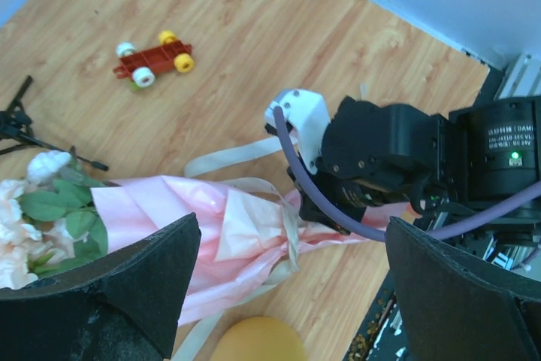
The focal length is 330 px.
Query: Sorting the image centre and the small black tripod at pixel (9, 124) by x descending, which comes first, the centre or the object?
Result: The centre.
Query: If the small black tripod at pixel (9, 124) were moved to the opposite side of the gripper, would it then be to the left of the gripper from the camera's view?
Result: No.
